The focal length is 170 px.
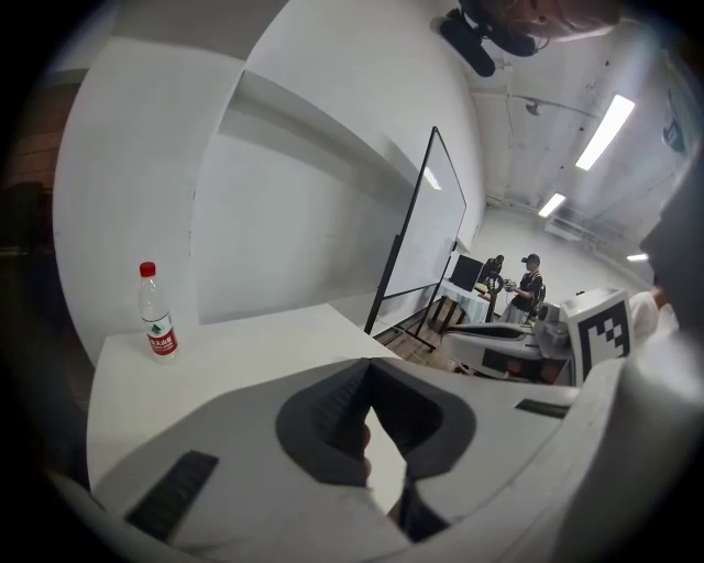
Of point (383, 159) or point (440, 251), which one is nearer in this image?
point (383, 159)

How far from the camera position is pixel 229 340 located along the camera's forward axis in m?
0.370

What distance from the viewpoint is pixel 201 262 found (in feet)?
1.453

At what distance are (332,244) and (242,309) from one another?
0.526 m

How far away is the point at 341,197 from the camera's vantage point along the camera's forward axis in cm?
76.3

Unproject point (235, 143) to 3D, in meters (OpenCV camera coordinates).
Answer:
(-0.378, -0.433, 0.369)

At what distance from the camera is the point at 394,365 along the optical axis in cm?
9.4

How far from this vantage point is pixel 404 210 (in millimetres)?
1205

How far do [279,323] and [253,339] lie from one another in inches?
4.33

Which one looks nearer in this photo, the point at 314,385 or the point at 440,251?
the point at 314,385

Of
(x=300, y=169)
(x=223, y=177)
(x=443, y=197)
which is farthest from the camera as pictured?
(x=443, y=197)

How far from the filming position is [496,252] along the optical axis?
3524 millimetres

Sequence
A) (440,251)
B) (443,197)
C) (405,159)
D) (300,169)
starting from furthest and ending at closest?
(440,251) > (443,197) > (405,159) > (300,169)

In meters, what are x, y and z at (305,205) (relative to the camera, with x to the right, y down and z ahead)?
(-0.210, -0.315, 0.651)

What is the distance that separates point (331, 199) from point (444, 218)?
0.819 meters

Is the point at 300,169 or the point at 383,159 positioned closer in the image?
the point at 300,169

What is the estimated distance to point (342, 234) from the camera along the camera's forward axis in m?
0.866

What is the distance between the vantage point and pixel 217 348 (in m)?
0.332

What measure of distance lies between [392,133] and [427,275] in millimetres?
976

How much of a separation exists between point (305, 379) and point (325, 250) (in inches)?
30.93

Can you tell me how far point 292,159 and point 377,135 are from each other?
0.376 m

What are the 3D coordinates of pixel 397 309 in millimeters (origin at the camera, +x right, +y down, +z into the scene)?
(497, 351, 1891)

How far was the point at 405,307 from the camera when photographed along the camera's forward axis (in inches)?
81.78
